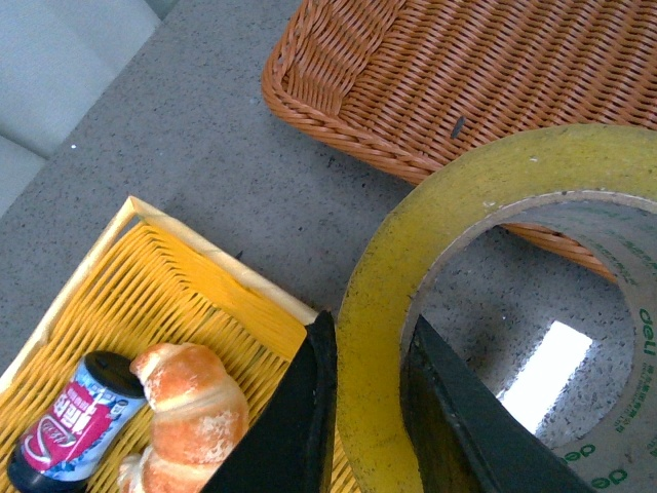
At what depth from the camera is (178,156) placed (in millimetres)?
329

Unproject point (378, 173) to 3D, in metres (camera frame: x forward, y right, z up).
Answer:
(0.287, 0.035, 0.056)

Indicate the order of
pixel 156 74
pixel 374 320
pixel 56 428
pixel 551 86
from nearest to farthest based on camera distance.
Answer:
1. pixel 374 320
2. pixel 56 428
3. pixel 551 86
4. pixel 156 74

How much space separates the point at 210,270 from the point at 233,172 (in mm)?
106

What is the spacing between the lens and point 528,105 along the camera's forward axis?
0.266 metres

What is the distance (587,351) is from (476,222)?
0.193 meters

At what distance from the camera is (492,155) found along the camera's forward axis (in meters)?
0.092

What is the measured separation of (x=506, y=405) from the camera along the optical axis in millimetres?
233

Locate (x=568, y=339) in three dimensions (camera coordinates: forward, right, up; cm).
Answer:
(23.5, 13.9, -5.0)

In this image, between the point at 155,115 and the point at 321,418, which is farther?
the point at 155,115

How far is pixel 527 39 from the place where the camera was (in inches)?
10.91

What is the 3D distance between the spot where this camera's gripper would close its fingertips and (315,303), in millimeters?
174

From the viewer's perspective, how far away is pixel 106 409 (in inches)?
9.25

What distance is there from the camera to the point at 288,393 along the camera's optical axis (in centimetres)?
7.1

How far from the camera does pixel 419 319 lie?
0.309ft

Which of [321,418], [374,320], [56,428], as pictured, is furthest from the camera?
[56,428]

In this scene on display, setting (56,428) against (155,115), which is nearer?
(56,428)

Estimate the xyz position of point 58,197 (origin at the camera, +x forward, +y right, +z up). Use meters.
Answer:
(0.346, -0.230, 0.047)

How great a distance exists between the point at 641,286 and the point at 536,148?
0.068m

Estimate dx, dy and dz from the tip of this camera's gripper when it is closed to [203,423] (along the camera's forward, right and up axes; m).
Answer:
(0.114, -0.076, -0.072)

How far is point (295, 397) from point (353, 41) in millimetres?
280

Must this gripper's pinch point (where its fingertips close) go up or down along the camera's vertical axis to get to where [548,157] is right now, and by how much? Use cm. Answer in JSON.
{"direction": "up", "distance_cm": 3.9}

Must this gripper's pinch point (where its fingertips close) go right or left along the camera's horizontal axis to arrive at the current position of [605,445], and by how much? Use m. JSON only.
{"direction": "right", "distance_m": 0.076}

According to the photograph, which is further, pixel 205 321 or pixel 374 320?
pixel 205 321

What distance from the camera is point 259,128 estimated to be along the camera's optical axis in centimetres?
31.9

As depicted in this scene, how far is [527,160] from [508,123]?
0.201 m

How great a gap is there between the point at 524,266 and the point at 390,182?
10.2cm
